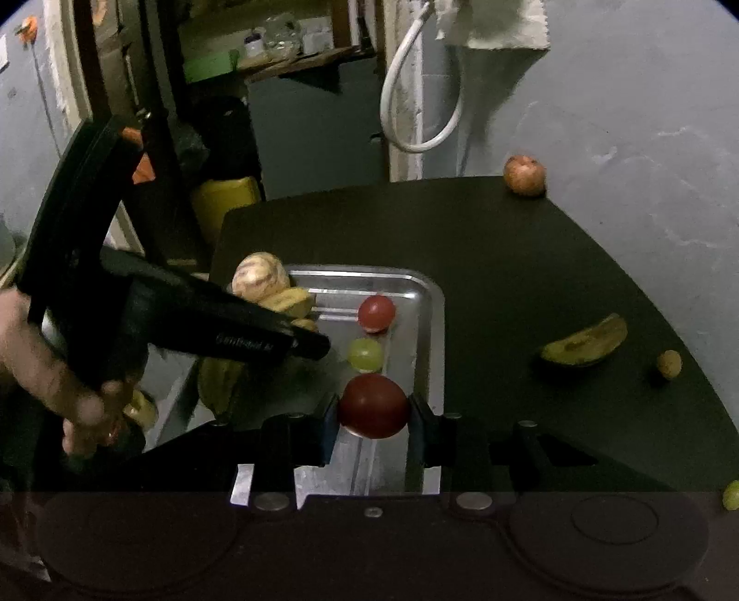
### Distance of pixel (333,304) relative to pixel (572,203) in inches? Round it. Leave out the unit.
14

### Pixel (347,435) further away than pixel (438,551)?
Yes.

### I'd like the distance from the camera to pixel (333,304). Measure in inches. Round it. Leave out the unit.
13

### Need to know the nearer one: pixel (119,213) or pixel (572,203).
pixel (572,203)

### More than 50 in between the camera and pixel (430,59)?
No.

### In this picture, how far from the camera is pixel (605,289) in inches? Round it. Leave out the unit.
13

